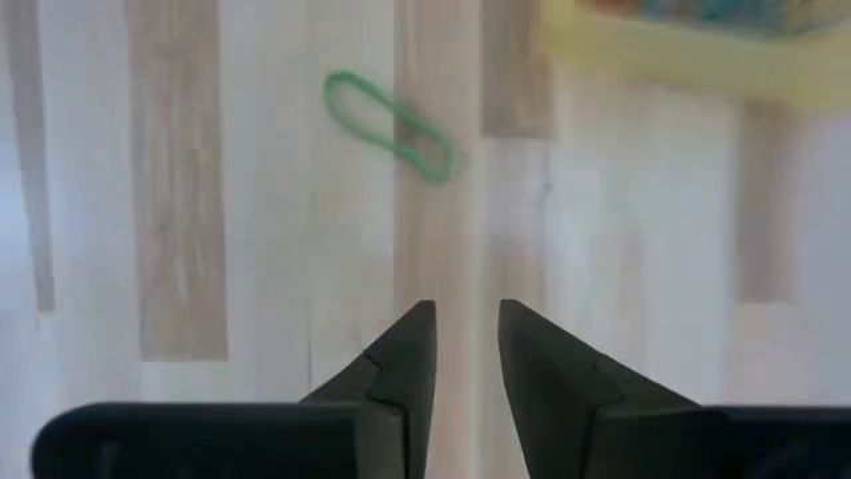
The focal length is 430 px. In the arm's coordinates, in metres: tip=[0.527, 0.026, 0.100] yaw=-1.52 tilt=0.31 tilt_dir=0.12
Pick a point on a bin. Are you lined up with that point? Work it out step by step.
Bin: at (692, 51)
Spot straight below the gripper: (452, 269)
Offset right in the picture ≈ 0.117 m
Offset up in the picture ≈ 0.108 m
Picture right, in the arm's axes = (cos(yaw), sin(yaw)) = (cos(-1.52), sin(-1.52)) = (0.051, -0.999)
Picture up, in the arm's axes = (-sin(yaw), cos(yaw)) = (0.999, 0.051)
Move = offset right × picture right + offset up × picture up = 0.117 × (0.051, -0.999) + 0.108 × (0.999, 0.051) = (0.114, -0.111) m
New position = tip + move = (0.527, 0.026) + (0.114, -0.111) = (0.641, -0.085) m
Length of the move = √(0.114² + (-0.111)²) = 0.159 m
Lined up (within 0.02 m)? 0.159 ≥ 0.02, so no
